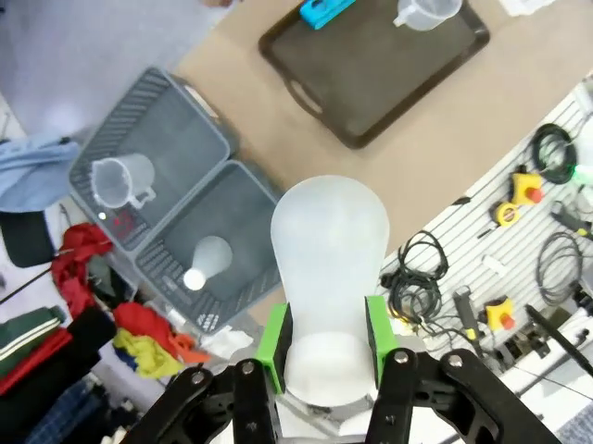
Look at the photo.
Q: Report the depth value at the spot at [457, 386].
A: The depth is 87 mm.
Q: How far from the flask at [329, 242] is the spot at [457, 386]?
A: Just about 101 mm.
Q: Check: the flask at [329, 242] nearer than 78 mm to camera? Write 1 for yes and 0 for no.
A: 0
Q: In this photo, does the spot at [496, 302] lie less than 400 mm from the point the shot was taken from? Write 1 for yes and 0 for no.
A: 0
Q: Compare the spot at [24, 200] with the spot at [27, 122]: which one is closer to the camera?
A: The nearer one is the spot at [24, 200].
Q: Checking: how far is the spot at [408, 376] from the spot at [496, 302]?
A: I get 961 mm.
